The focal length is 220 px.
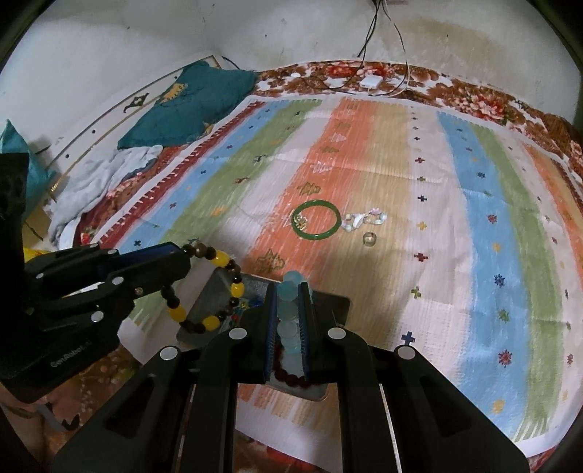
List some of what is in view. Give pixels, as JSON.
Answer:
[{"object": "dark red bracelet", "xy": [292, 378]}, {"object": "pale blue bead bracelet", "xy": [288, 313]}, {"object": "grey tray", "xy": [204, 313]}]

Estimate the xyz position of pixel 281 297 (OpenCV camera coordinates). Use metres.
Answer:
(-0.005, 0.032, 0.116)

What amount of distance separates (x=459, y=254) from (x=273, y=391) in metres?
0.288

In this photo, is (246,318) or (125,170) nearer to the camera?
(246,318)

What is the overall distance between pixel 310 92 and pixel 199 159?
0.506m

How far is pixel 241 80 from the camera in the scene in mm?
798

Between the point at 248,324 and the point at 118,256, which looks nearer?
the point at 248,324

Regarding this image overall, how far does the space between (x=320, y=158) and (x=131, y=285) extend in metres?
0.409

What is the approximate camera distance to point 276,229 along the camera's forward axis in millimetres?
334

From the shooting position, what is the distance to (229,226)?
35.2 cm

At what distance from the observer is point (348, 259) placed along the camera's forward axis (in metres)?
0.280

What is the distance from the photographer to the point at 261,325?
0.085 m

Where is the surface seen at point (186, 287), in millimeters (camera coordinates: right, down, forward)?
(-147, 69, 287)

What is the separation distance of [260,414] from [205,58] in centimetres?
143.1

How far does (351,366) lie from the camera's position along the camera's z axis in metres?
0.060

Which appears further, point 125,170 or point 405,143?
point 125,170

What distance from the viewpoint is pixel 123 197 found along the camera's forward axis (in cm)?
48.1

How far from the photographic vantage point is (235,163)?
479 mm
